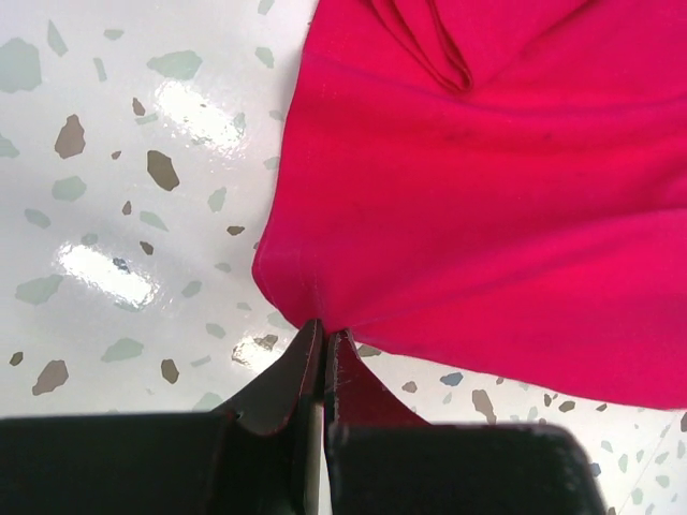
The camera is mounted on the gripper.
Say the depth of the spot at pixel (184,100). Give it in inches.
8.2 inches
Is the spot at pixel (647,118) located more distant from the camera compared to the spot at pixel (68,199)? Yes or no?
Yes
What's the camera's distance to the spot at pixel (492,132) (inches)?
9.7 inches
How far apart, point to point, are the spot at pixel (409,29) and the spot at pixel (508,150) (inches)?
3.6 inches
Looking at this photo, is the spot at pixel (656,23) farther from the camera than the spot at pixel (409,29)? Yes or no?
Yes
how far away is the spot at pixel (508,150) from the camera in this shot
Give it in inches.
10.0 inches
